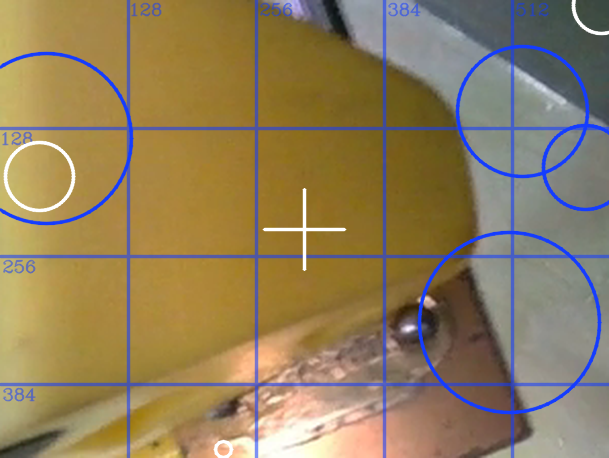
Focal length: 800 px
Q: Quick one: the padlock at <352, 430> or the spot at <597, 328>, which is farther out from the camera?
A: The spot at <597, 328>
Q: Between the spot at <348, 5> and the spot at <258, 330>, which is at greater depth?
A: The spot at <348, 5>
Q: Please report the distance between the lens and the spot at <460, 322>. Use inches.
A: 2.5 in
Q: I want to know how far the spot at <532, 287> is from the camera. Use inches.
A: 4.2 in
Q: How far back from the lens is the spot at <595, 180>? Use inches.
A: 4.2 in
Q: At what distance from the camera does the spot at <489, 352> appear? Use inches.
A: 2.5 in
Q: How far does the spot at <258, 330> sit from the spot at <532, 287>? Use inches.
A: 2.5 in
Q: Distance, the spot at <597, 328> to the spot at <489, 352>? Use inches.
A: 1.7 in
